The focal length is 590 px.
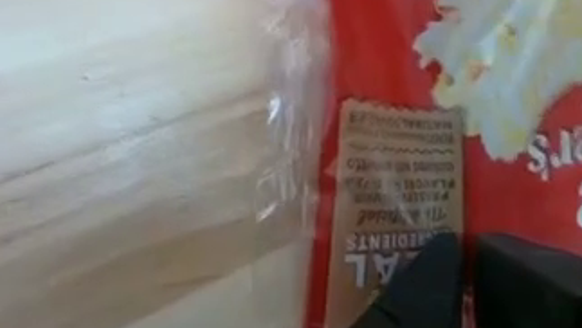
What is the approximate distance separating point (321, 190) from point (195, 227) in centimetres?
2.3

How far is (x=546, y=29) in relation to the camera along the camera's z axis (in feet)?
0.383

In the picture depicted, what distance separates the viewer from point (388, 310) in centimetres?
7.0

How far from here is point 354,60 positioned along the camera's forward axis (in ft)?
0.364

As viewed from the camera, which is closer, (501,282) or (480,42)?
(501,282)

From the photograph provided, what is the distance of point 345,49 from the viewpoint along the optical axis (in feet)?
0.364

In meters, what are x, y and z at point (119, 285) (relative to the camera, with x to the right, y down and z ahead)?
(-0.028, 0.021, 0.107)

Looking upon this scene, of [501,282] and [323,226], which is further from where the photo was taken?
[323,226]

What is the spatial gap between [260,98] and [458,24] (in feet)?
0.138

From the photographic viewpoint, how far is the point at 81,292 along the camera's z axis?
0.346 feet

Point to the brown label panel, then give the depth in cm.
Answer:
(391, 191), 11.0 cm

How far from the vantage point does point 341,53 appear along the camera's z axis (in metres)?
0.111

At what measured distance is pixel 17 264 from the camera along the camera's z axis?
0.104 metres

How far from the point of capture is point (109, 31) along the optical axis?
0.109 metres

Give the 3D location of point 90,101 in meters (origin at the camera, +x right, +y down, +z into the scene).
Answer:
(-0.033, -0.011, 0.108)

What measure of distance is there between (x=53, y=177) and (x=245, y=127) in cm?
3.3

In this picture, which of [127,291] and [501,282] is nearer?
[501,282]
